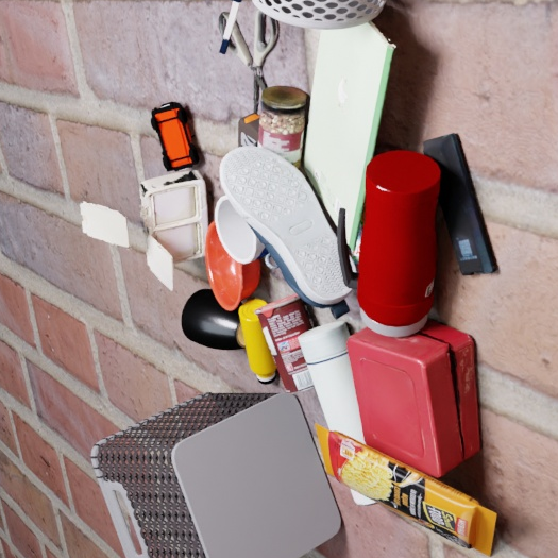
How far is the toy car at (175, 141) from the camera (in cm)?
143.0
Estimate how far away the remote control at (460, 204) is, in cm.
101.4
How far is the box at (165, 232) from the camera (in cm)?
140.8
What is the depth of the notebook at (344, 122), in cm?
108.5
